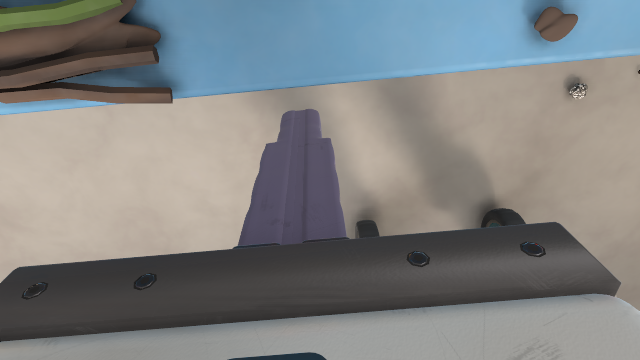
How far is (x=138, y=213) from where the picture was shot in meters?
1.032

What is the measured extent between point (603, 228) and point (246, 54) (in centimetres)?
125.6

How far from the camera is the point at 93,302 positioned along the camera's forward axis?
0.230 feet

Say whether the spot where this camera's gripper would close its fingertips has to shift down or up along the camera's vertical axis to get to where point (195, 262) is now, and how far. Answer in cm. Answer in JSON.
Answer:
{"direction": "down", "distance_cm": 4.9}

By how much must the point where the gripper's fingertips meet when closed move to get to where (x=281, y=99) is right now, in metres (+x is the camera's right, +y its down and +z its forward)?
(-0.087, -0.173, 0.665)

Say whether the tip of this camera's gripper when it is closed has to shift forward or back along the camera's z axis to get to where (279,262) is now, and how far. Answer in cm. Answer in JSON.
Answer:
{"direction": "back", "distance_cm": 13.0}

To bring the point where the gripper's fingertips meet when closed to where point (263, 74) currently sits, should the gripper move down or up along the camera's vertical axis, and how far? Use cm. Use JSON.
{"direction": "up", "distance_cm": 10.1}

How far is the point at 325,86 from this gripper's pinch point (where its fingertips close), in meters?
0.683

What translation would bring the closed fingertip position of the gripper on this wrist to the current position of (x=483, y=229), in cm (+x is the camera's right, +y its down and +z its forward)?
(4.8, 4.2, -12.7)

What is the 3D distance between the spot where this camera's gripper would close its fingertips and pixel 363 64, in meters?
0.256

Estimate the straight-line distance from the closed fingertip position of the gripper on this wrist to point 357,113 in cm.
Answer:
71.2

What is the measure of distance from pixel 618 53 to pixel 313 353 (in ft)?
1.839

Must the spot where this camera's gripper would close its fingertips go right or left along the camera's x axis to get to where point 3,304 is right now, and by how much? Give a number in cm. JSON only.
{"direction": "left", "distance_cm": 5.5}

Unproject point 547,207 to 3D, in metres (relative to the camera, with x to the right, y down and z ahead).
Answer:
(0.701, 0.085, 1.061)

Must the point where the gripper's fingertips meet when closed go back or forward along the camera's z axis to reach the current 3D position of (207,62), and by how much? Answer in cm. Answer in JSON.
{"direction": "forward", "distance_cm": 21.4}

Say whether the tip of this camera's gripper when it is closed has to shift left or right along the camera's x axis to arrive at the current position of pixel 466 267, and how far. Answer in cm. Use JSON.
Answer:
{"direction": "right", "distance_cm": 4.0}

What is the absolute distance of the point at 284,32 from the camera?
0.406 metres

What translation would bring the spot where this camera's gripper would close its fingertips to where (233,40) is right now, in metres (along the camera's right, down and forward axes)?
(-0.092, -0.135, 0.203)

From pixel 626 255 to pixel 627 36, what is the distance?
1094 mm

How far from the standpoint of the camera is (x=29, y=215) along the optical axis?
1025 mm
